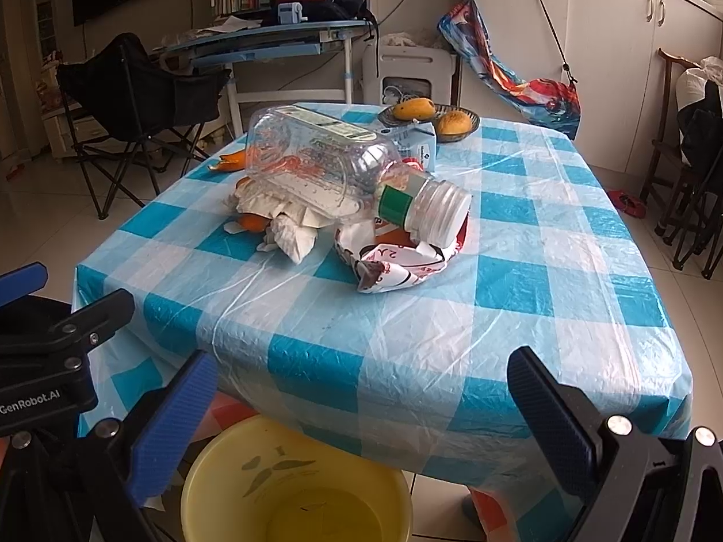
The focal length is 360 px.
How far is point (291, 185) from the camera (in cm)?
24.8
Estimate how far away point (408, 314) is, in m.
0.212
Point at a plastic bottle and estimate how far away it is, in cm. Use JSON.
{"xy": [325, 163], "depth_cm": 22.6}
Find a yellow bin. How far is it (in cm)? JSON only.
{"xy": [296, 526], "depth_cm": 41.2}
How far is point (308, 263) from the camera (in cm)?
25.7
